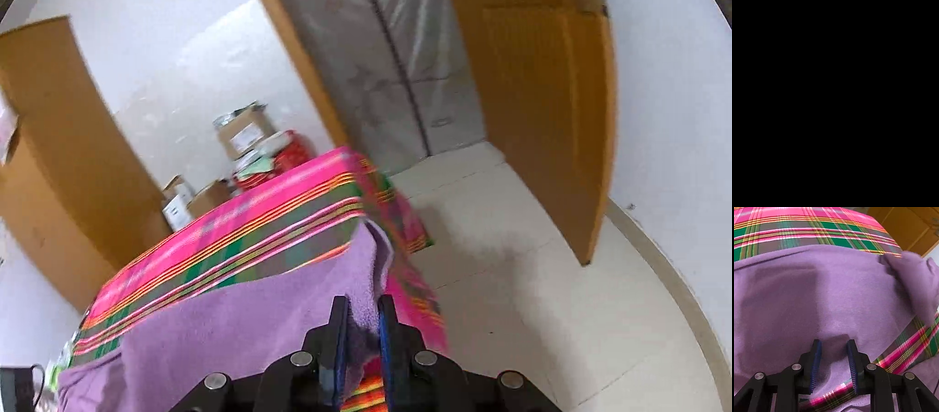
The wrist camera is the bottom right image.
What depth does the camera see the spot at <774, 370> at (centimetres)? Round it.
10 centimetres
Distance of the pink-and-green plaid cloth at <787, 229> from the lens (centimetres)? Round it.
20 centimetres
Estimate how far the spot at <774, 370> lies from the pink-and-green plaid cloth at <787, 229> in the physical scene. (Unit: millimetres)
239 millimetres
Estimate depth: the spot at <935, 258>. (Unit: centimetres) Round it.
75 centimetres
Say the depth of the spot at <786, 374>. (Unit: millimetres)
68 millimetres
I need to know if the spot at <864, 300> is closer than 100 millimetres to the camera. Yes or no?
no
